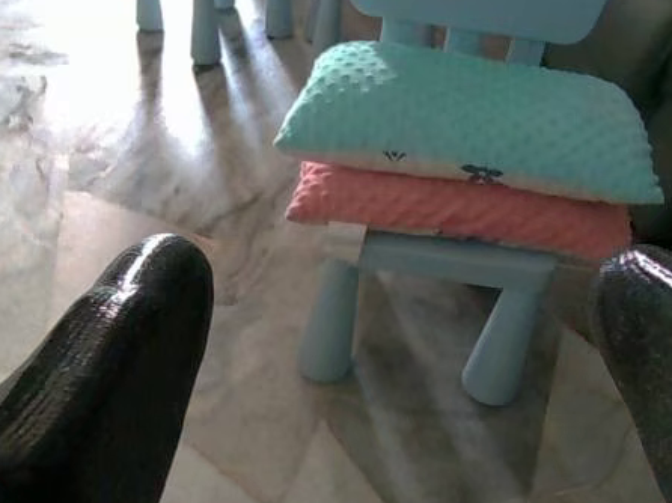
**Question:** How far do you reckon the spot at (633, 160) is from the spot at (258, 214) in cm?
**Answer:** 75.9 cm.

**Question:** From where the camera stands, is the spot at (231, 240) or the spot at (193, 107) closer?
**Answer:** The spot at (231, 240).

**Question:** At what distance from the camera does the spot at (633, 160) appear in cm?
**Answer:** 70.7 cm.

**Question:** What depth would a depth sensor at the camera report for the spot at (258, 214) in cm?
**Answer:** 126.7 cm.

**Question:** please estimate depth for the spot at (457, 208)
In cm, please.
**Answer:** 76.1 cm.

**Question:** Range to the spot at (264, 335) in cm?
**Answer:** 105.5 cm.

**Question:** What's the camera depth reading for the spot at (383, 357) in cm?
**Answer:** 103.8 cm.

